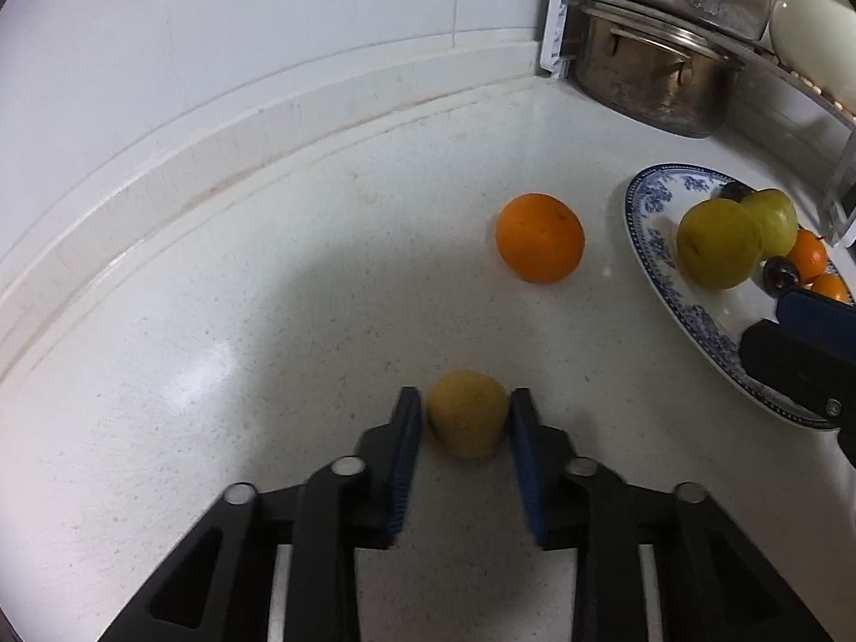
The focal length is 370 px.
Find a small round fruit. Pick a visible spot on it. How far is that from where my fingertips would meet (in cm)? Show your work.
Where the fingertips would meet: pixel (465, 399), depth ≈ 13.1 cm
Small round fruit: pixel (467, 413), depth ≈ 10.2 cm
Ahead = object depth − fingertip depth = 10.2 − 13.1 = -2.9 cm
Right of the fingertips ≈ 0.1 cm
Down from the fingertips ≈ -0.3 cm
Distance = √(ahead² + right² + down²) = √((-2.9)² + 0.1² + (-0.3)²) = 2.9 cm
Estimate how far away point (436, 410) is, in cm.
10.6
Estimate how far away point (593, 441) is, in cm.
11.9
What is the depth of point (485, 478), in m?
0.110
